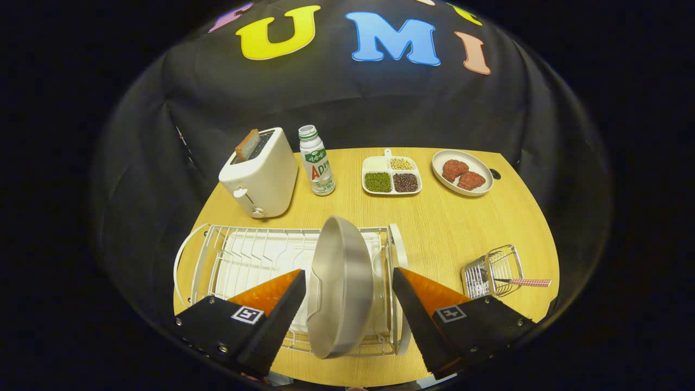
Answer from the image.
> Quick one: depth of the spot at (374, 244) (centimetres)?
Roughly 33.2 centimetres.
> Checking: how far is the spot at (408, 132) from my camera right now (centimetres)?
Roughly 66.2 centimetres.
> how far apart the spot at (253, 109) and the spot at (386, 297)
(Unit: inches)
Roughly 29.9 inches.
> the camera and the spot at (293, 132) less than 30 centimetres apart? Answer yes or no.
No.
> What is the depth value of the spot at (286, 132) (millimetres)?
Roughly 607 millimetres.
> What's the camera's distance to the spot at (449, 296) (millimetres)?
Roughly 88 millimetres.
